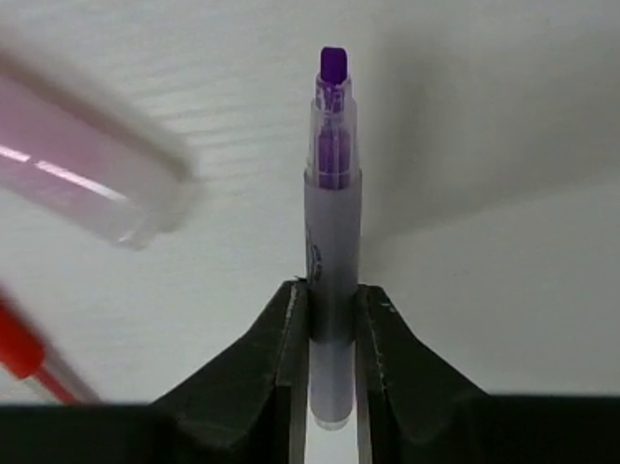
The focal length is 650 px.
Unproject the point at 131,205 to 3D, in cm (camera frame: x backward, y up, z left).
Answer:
(-15.2, 0.6, 4.1)

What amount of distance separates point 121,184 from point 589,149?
0.104 meters

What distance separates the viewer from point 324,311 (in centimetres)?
13.6

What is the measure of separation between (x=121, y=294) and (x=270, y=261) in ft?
0.142

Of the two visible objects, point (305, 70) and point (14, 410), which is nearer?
point (14, 410)

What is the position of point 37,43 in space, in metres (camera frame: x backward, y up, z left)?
(-0.136, 0.039, 0.057)

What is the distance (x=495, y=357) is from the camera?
0.601ft

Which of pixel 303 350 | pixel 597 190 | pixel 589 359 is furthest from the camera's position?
pixel 589 359

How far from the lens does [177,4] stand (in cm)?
12.9

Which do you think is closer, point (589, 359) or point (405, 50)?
point (405, 50)

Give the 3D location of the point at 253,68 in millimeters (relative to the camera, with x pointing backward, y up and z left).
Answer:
(-136, 34, 12)

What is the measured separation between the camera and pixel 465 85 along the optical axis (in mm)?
134

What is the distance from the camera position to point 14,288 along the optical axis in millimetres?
180

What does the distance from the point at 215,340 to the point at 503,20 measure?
115 millimetres

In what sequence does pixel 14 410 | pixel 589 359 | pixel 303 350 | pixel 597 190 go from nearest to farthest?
1. pixel 14 410
2. pixel 303 350
3. pixel 597 190
4. pixel 589 359

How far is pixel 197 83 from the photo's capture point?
0.139 m

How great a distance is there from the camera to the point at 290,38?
0.430ft

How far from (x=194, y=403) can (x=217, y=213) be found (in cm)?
8.3

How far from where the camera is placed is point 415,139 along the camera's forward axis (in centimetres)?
14.3

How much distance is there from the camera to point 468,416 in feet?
0.119

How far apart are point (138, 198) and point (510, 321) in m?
0.101

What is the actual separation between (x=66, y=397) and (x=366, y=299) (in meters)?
0.117

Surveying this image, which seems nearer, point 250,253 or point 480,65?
point 480,65
